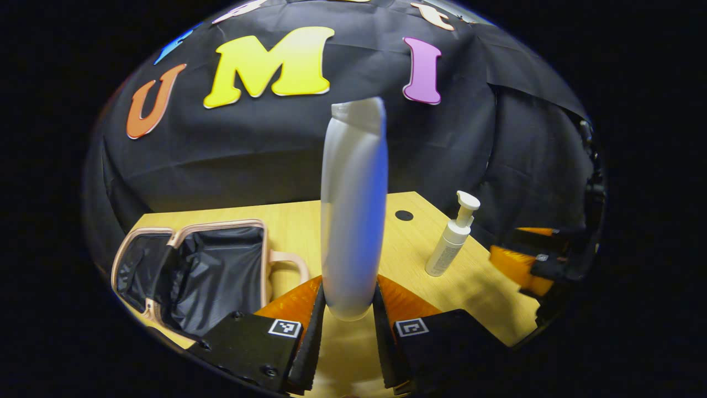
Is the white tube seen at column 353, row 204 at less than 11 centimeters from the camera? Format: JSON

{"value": true}

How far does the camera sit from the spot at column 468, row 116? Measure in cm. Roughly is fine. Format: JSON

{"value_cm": 46}

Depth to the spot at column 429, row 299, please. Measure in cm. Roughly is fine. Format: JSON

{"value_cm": 24}

